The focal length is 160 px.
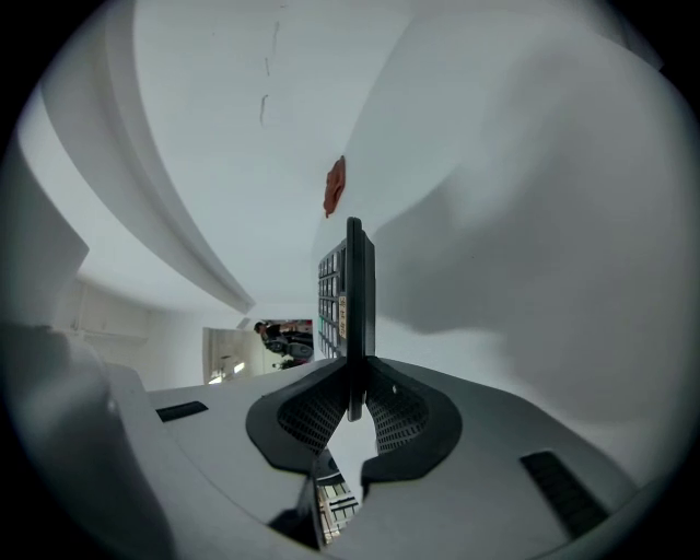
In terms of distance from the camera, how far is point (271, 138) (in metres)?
0.326

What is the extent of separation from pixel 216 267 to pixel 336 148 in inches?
40.99

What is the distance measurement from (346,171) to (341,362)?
1.485 feet

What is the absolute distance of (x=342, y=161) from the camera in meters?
0.408

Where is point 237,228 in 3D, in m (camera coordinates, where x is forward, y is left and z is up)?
(0.632, 0.504, 0.218)

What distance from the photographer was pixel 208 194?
42.5cm

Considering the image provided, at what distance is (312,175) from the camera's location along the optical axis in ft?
1.553

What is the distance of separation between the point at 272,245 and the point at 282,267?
0.266 m

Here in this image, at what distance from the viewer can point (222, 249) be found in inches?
29.73

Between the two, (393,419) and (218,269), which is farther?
(218,269)

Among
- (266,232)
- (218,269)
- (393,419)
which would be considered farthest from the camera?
(218,269)

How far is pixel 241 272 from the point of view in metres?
1.029

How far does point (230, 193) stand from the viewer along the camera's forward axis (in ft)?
1.485

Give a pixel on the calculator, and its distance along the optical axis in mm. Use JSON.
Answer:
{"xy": [356, 295], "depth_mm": 103}

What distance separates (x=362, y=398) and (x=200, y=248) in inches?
41.42

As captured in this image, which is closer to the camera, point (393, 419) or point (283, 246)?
point (393, 419)

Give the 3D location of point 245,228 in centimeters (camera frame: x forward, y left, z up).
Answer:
(64.5, 47.2, 21.9)

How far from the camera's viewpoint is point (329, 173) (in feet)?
1.513
